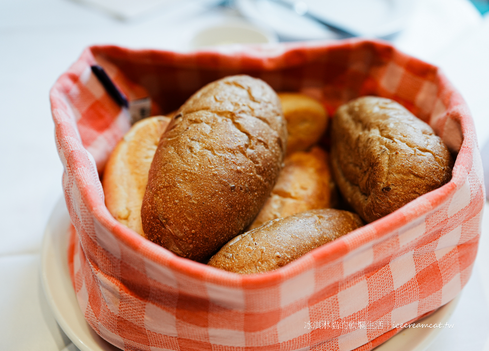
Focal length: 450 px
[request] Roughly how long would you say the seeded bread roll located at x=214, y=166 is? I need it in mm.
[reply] Looks like 102 mm.
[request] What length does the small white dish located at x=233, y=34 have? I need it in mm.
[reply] It measures roughly 83 mm.
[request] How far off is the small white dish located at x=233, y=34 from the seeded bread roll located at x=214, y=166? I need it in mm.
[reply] ~276 mm
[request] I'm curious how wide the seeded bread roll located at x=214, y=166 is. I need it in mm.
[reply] That'd be about 65 mm.
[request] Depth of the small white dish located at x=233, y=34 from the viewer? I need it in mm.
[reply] Roughly 469 mm.
